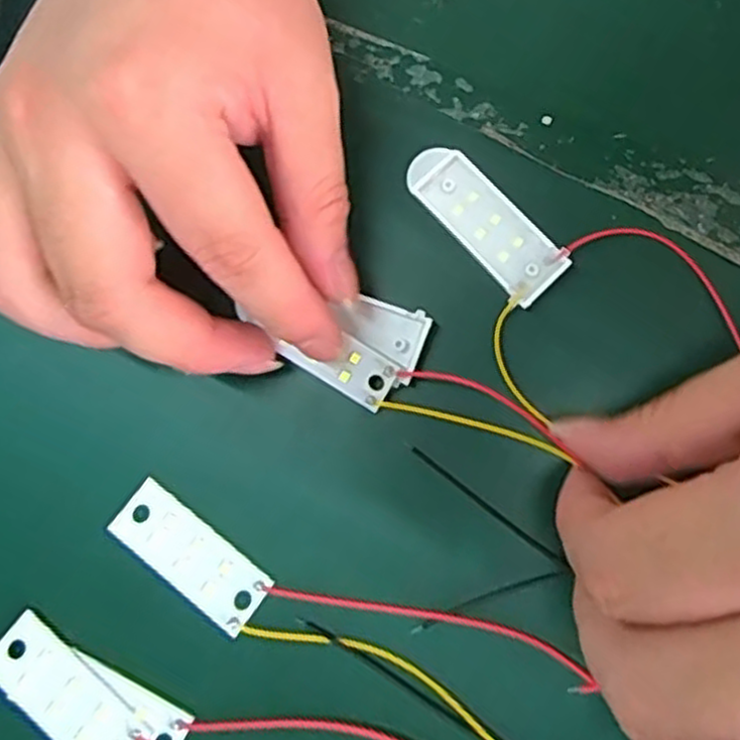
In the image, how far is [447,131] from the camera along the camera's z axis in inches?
8.92

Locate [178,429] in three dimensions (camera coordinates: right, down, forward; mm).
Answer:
(-52, 13, 235)

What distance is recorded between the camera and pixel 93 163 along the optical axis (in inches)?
6.91

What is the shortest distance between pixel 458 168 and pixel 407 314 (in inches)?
1.87

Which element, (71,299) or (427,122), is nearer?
(71,299)

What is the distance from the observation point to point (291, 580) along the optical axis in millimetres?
225

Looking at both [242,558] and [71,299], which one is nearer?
[71,299]

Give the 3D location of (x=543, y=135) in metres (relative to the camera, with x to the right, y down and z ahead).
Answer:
(0.055, -0.075, 0.221)

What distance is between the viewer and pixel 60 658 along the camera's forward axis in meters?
0.23

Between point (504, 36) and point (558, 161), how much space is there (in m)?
0.05

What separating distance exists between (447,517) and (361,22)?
6.24 inches

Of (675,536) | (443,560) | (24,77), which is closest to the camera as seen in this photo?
(675,536)

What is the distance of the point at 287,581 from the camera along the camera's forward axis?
0.740 ft

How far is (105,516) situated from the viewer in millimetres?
236

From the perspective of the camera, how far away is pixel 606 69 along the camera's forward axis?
21.7cm

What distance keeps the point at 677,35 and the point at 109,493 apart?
0.724 ft

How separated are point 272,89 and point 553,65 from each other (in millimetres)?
97

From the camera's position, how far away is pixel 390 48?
0.23m

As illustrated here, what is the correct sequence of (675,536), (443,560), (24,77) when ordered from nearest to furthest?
1. (675,536)
2. (24,77)
3. (443,560)

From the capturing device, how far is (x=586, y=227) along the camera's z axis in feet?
0.71

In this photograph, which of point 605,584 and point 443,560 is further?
point 443,560

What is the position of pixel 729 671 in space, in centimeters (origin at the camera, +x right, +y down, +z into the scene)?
(6.4, 5.2, 13.7)

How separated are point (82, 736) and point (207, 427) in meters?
0.08
